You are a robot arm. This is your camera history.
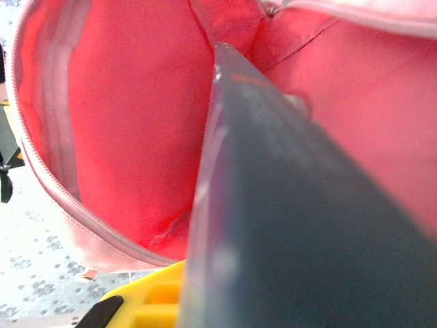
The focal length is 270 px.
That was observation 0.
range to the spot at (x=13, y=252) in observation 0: 62.7 cm
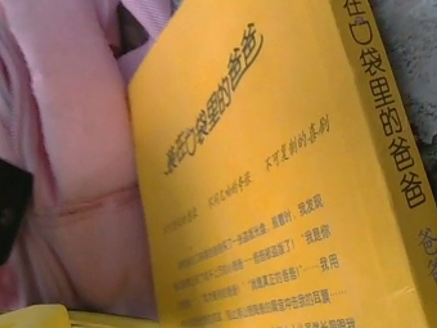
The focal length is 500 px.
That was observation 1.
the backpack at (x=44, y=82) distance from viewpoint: 22.3 cm
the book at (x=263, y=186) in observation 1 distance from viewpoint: 13.8 cm
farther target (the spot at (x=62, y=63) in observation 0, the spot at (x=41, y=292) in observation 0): the spot at (x=41, y=292) in observation 0
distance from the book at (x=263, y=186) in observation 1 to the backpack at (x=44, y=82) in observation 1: 12.9 cm
